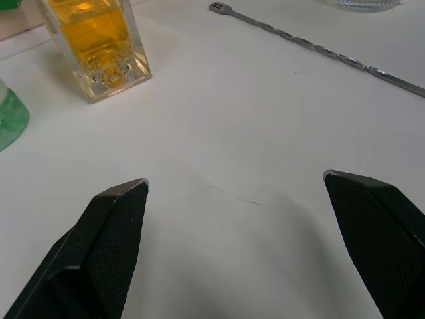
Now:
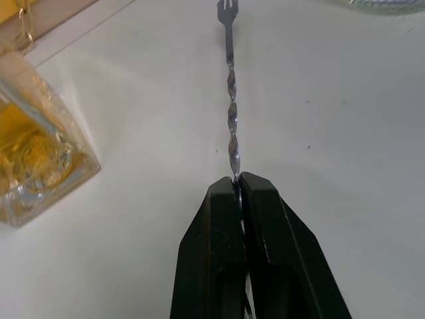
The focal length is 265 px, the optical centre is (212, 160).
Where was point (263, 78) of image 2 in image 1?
[274, 35]
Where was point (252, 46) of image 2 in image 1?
[268, 18]
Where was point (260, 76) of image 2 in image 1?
[272, 34]
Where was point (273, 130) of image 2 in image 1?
[278, 60]
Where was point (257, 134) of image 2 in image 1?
[267, 61]
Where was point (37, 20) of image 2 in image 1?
out of view
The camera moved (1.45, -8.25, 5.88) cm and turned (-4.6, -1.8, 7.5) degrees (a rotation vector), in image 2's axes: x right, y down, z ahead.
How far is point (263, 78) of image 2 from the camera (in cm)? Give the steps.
In image 1: (274, 35)
Lens distortion: small
Without the rotation = (274, 35) rotated by (4.6, 1.8, -7.5) degrees = (267, -1)
Parallax in y = -1 - 78 = -79 px
Pixels from centre = -1 - 160 = -161 px
Depth = (focal length · move down - pixels from centre · move ahead) / parallax = (265 · (-8.25) - (-161) · 5.88) / (-79) = (-2186.25 - (-946.68)) / (-79) = -1239.57 / (-79) = 15.7 cm
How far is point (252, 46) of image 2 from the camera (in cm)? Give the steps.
In image 1: (268, 18)
Lens distortion: small
Without the rotation = (268, 18) rotated by (4.6, 1.8, -7.5) degrees = (258, -19)
Parallax in y = -19 - 46 = -65 px
Pixels from centre = -19 - 160 = -179 px
Depth = (focal length · move down - pixels from centre · move ahead) / parallax = (265 · (-8.25) - (-179) · 5.88) / (-65) = (-2186.25 - (-1052.52)) / (-65) = -1133.73 / (-65) = 17.4 cm
